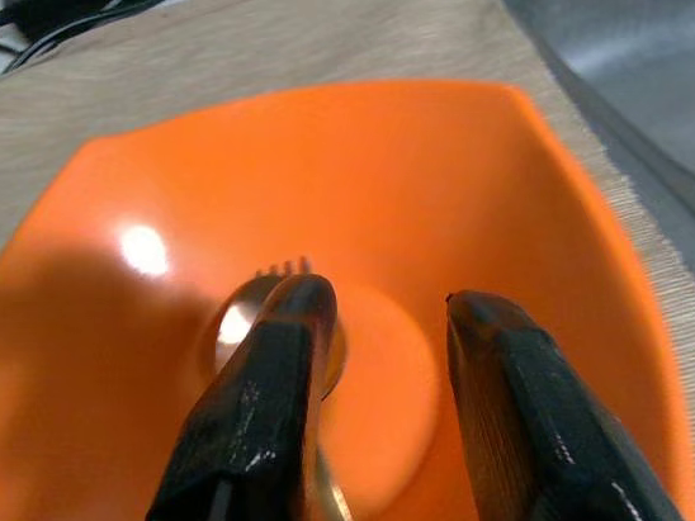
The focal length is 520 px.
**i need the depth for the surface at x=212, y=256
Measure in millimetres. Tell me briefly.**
Estimated at 191mm.

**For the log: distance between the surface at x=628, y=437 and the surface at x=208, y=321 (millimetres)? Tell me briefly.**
Looks like 153mm.

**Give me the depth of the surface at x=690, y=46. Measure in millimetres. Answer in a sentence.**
Its depth is about 480mm.

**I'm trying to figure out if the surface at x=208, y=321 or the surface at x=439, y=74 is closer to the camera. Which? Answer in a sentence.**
The surface at x=208, y=321 is in front.

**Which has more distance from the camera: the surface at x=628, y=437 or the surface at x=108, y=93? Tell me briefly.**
Farther: the surface at x=108, y=93

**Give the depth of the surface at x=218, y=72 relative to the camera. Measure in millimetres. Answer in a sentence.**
The surface at x=218, y=72 sits about 302mm away.

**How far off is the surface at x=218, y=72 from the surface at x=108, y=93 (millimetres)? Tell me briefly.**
About 70mm, straight-line.

